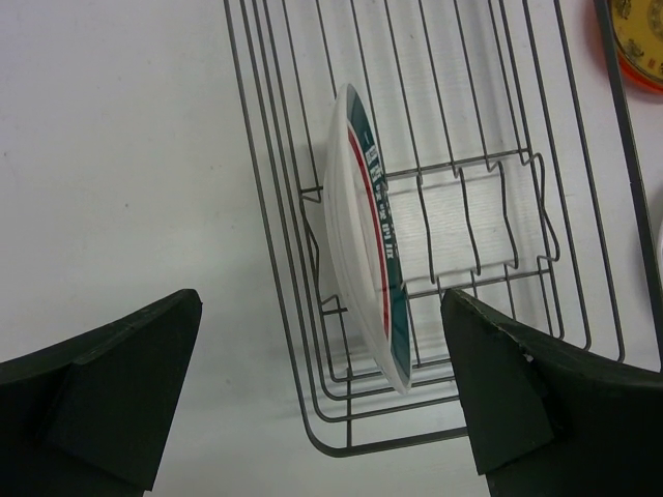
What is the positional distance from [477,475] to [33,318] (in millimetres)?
432

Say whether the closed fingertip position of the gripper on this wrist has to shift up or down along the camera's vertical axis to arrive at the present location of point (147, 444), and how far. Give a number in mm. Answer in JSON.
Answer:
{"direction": "down", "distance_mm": 35}

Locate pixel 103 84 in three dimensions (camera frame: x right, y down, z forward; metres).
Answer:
(-0.212, -0.156, 0.368)

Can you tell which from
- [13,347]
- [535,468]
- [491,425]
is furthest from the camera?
[13,347]

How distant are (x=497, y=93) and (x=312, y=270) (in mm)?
237

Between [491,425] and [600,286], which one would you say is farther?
[600,286]

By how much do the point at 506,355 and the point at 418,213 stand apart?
286 mm

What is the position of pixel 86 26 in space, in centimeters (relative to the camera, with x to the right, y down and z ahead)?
(-22.8, -21.0, 36.8)

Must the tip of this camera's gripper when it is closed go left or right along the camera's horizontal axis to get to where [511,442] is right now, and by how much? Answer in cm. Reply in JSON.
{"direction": "right", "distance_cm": 4.6}

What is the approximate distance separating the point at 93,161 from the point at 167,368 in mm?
323

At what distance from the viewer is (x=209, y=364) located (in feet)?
1.20

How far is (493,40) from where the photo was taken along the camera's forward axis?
1.219 ft

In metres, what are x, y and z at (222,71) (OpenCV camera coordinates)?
(-0.103, -0.167, 0.369)

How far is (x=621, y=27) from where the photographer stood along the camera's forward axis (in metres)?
0.36

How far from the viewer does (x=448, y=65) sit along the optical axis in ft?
1.22

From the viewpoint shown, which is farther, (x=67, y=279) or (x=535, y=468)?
(x=67, y=279)

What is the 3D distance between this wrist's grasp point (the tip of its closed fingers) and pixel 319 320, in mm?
223

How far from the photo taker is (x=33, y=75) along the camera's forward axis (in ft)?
1.20

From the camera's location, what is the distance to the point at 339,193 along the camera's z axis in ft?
0.61

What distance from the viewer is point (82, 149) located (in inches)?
14.45

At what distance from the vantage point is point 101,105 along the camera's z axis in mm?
368

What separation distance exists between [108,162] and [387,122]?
259mm

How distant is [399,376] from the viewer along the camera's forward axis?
208 millimetres

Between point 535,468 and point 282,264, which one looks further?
point 282,264

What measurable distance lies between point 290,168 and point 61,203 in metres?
0.21

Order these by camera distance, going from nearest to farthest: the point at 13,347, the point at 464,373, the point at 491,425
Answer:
the point at 491,425, the point at 464,373, the point at 13,347

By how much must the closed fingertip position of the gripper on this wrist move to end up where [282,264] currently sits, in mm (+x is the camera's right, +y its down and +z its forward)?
(-41, -7, 219)
